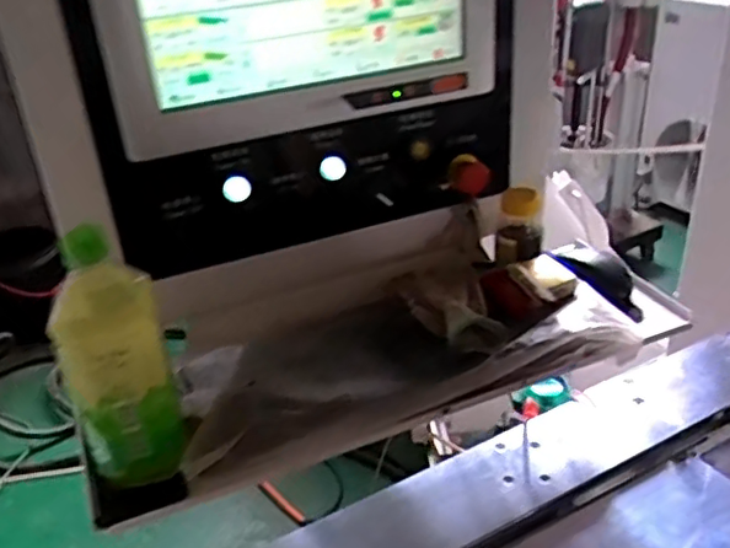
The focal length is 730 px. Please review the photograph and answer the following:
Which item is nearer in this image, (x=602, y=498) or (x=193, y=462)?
(x=193, y=462)

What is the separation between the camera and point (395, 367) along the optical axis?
714 mm

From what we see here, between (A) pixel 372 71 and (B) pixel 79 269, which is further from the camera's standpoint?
(A) pixel 372 71

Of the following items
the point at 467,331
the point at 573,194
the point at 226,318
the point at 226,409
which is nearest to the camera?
the point at 226,409

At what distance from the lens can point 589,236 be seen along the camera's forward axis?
2010 millimetres

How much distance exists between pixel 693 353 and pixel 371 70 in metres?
0.60

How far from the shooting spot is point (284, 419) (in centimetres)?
65.6

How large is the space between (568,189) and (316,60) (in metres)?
1.32

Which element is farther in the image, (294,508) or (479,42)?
(294,508)

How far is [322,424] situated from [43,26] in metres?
0.43

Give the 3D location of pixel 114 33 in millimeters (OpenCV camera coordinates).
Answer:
(-229, -220, 672)

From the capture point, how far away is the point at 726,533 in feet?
2.56

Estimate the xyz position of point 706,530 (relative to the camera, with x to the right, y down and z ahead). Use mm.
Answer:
(365, 275, 786)

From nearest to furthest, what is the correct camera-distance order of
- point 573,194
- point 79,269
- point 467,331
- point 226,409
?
point 79,269
point 226,409
point 467,331
point 573,194

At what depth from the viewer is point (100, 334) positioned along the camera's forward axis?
562mm

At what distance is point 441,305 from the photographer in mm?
781

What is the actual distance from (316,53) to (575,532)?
24.93 inches

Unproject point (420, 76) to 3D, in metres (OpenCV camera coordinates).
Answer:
(0.063, -0.222, 0.828)

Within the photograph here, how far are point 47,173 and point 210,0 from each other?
0.23m

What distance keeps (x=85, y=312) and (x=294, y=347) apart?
8.14 inches

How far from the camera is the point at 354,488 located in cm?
211.5

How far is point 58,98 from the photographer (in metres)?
0.67

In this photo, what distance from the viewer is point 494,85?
2.752 ft
